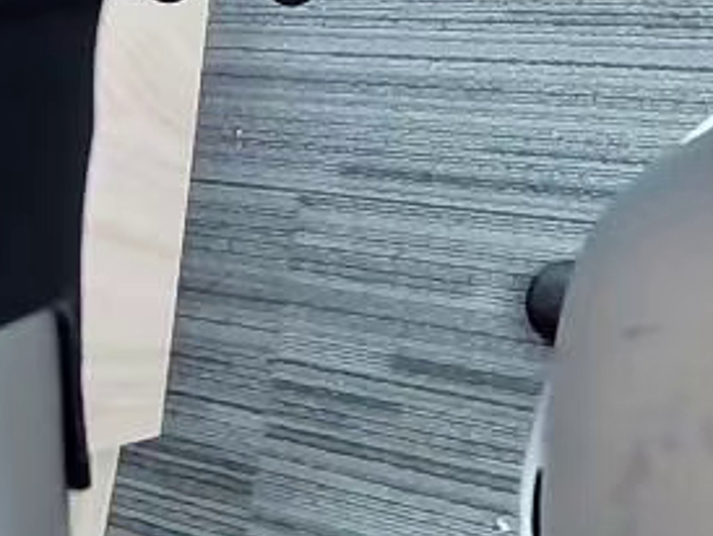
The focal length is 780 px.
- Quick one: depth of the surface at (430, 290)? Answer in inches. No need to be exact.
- about 25 in
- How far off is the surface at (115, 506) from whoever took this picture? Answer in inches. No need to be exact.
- about 26 in
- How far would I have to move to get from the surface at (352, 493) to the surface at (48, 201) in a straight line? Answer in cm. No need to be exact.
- about 61 cm
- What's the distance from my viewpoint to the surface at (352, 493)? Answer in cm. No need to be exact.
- about 64 cm
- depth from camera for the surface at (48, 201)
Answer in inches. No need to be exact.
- about 2 in
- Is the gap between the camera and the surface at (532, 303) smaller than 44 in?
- yes
